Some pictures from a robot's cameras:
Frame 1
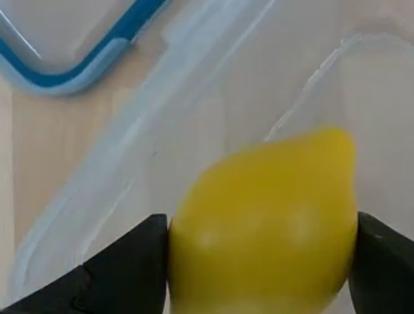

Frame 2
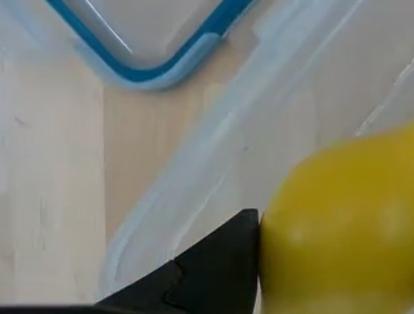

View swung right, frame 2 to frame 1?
yes
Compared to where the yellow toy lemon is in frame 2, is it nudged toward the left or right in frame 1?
left
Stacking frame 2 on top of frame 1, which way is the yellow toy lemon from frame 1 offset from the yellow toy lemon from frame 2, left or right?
left
